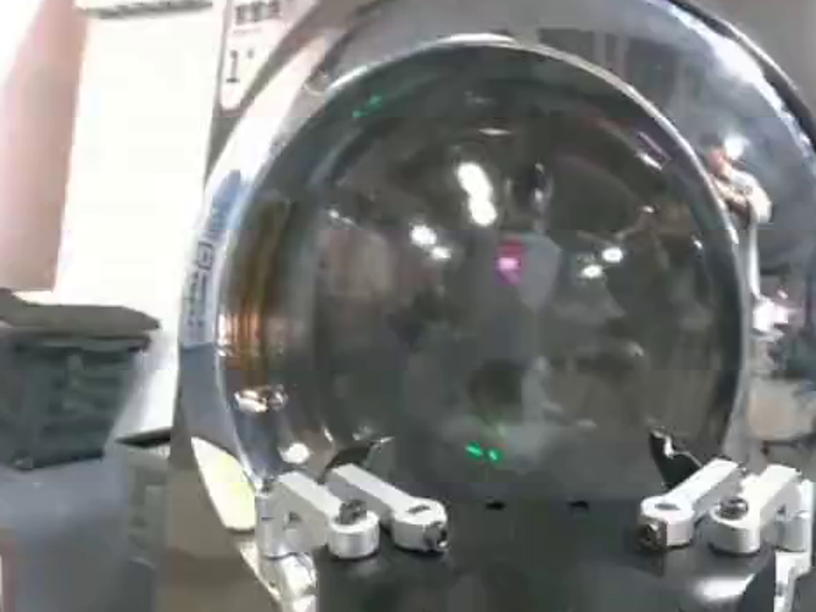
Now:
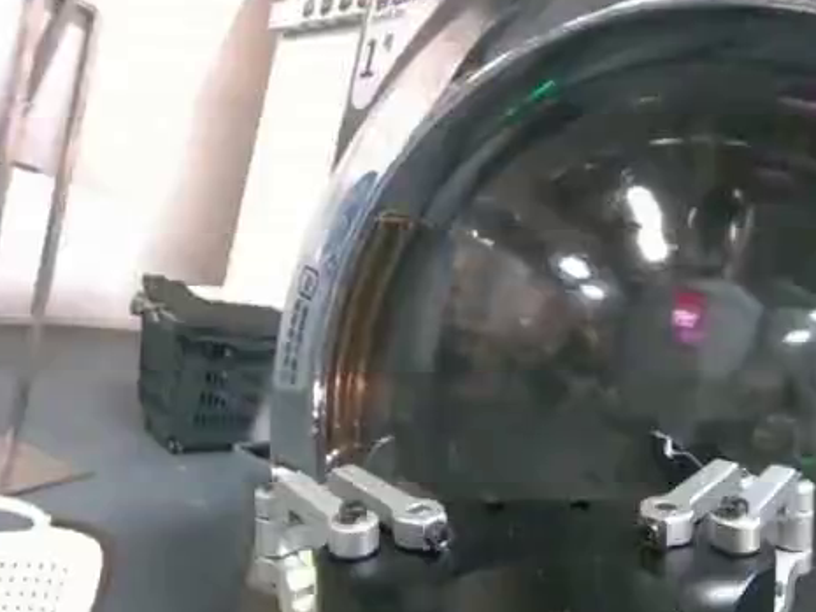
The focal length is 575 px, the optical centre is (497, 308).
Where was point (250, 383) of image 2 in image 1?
[104, 385]
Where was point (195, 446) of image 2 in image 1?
[47, 459]
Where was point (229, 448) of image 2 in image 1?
[93, 451]
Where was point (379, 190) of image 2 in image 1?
[257, 182]
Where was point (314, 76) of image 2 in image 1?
[140, 60]
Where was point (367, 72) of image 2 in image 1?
[233, 78]
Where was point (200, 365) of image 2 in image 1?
[45, 373]
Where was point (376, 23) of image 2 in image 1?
[236, 37]
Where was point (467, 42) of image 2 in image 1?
[317, 59]
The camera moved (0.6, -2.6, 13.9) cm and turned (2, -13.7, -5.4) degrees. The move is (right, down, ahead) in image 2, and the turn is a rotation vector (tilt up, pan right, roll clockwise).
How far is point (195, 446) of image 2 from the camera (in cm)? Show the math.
Match in image 1: (47, 459)
Lens distortion: too large to triangulate
Estimated depth ≈ 161.6 cm
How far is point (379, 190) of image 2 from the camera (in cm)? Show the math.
Match in image 1: (257, 182)
Lens distortion: small
With the camera's turn undone = (257, 182) rotated by (-2, 13.7, 5.4) degrees = (418, 196)
Disparity in x = 418 - 379 = 39 px
Pixels from centre = 418 - 497 = -79 px
Depth = (focal length · move right - pixels from centre · move ahead) / disparity = (575 · 0.6 - (-79) · 13.9) / 39 = (345 - (-1098.1)) / 39 = 1443.1 / 39 = 37.0 cm
